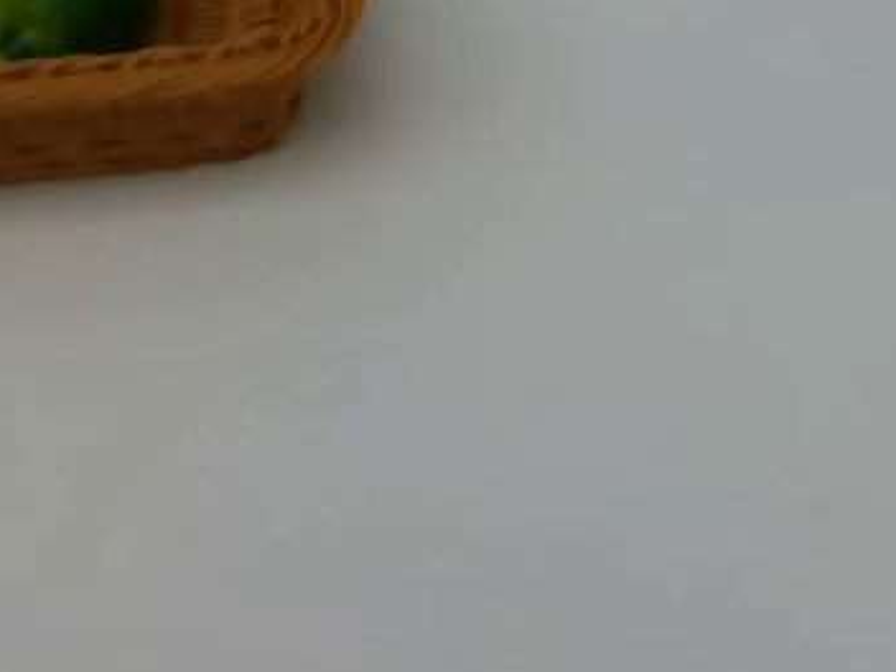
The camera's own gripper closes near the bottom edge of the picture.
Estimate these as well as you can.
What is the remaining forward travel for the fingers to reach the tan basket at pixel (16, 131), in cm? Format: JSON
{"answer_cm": 36.5}

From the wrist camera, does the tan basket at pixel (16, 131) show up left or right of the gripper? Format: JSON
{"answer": "left"}

